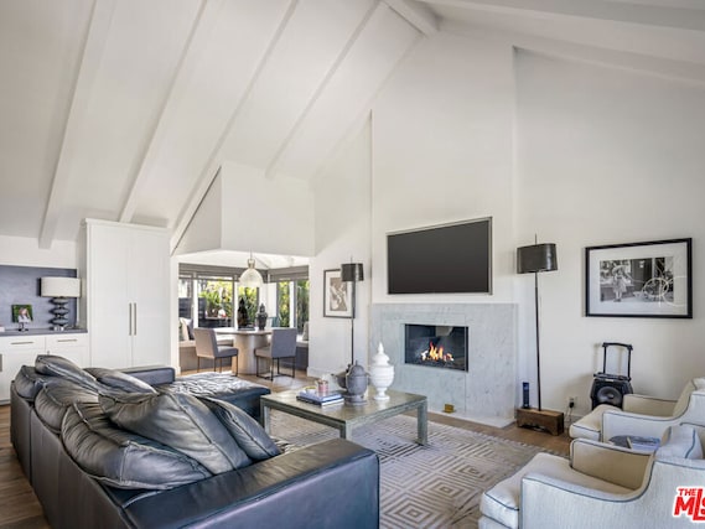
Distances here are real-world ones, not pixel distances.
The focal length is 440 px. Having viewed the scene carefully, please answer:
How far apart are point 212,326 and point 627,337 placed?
24.6 feet

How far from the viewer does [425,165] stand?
554 cm

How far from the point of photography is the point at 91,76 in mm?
4242

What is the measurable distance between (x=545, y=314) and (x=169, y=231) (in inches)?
207

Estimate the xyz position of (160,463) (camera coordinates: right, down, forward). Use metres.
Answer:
(-0.68, 0.71, 1.53)

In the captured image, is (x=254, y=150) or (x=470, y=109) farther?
(x=254, y=150)

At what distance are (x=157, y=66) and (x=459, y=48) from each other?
344cm

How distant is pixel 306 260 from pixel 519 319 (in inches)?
175

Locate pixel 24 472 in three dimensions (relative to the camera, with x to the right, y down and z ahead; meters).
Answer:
(-2.42, 1.53, 3.14)

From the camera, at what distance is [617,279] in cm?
415

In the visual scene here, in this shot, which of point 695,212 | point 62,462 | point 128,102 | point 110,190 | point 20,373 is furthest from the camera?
point 110,190

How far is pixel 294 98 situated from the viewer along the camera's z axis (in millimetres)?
5701

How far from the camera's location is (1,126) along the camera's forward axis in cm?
446

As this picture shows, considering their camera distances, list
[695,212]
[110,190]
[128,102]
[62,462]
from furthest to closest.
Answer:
[110,190] → [128,102] → [695,212] → [62,462]

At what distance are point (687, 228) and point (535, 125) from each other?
5.65 ft

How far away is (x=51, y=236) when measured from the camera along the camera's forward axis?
19.4ft

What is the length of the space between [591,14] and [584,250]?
2088mm

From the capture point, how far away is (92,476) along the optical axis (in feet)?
5.26

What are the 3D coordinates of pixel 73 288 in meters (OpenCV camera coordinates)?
(-3.83, 0.32, 5.88)

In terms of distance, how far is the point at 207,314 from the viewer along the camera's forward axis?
9.04 metres

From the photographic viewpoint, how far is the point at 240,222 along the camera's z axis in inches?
246

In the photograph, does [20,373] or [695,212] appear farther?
[695,212]

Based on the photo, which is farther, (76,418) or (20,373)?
(20,373)
